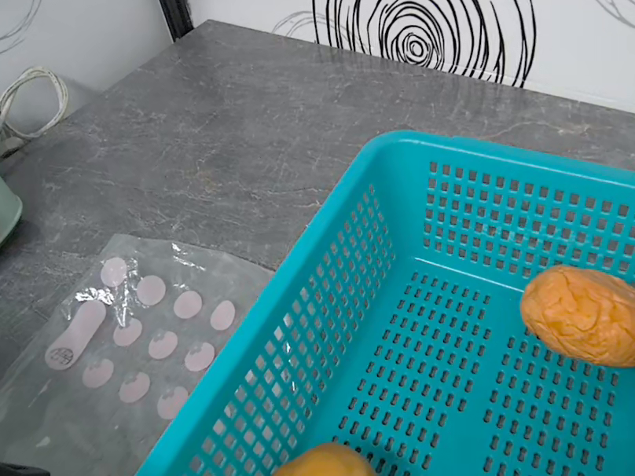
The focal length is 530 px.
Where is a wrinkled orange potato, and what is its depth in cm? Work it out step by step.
Pixel: (592, 317)
Opposite edges: (580, 360), (604, 273)
Size in pixels = √((604 - 580)² + (360 - 273)²) = 90 px
True size ≈ 5.8 cm
Depth = focal length · true size / size in pixels = 530 · 5.8 / 90 = 34.2 cm
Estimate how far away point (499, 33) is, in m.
0.61
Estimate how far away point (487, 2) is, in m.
0.60
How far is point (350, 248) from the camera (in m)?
0.39
